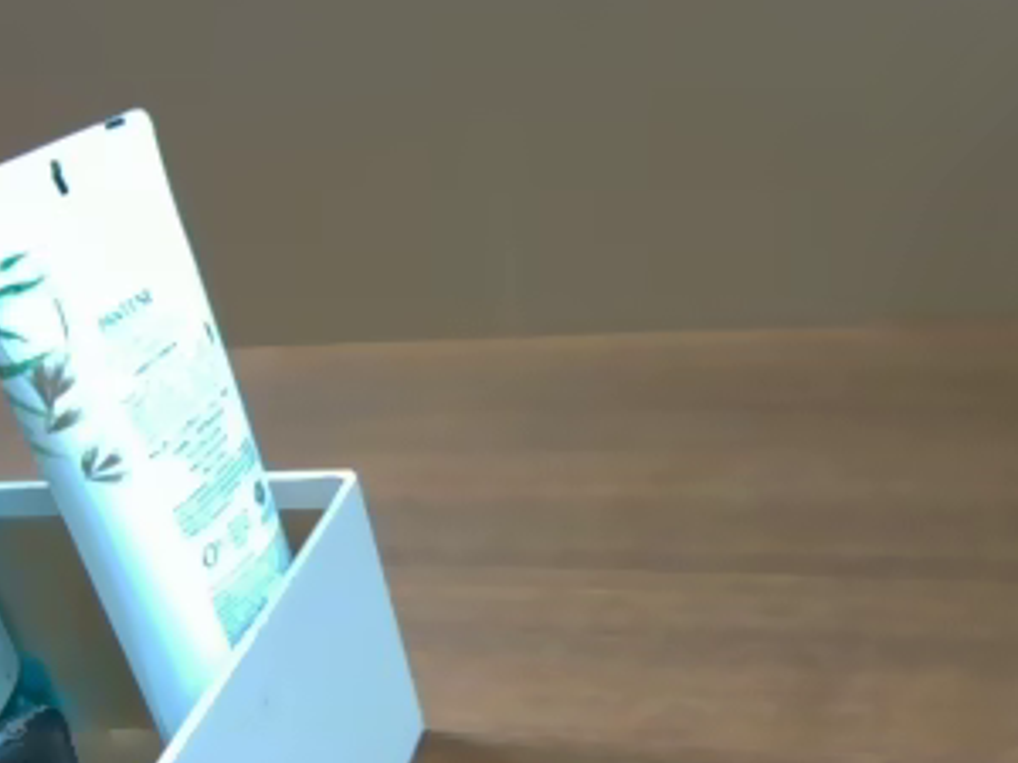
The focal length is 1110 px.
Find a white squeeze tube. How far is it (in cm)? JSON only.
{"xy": [55, 228], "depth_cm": 24.8}
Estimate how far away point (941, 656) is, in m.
0.37
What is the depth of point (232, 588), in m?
0.29
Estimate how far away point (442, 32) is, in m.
0.58
